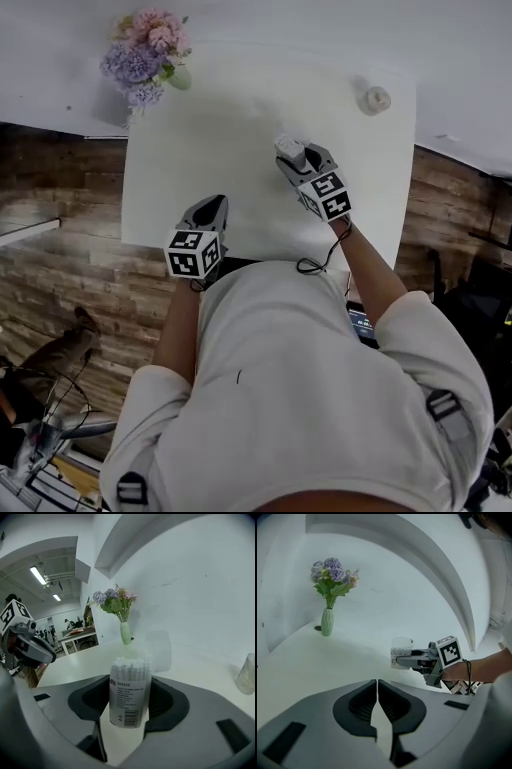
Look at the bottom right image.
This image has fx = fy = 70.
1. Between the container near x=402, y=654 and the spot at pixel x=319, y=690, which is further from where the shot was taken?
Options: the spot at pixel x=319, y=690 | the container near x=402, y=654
the container near x=402, y=654
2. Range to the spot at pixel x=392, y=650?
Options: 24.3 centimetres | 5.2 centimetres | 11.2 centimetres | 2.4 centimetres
24.3 centimetres
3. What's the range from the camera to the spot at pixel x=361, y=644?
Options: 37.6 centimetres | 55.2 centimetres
37.6 centimetres
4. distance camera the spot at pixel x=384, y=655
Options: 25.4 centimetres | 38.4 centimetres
38.4 centimetres
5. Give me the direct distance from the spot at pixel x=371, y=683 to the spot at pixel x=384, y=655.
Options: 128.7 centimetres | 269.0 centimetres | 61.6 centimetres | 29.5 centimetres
29.5 centimetres
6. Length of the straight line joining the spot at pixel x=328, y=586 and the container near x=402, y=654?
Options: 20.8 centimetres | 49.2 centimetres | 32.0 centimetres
32.0 centimetres
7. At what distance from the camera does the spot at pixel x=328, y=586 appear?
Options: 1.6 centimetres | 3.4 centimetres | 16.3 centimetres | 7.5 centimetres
16.3 centimetres
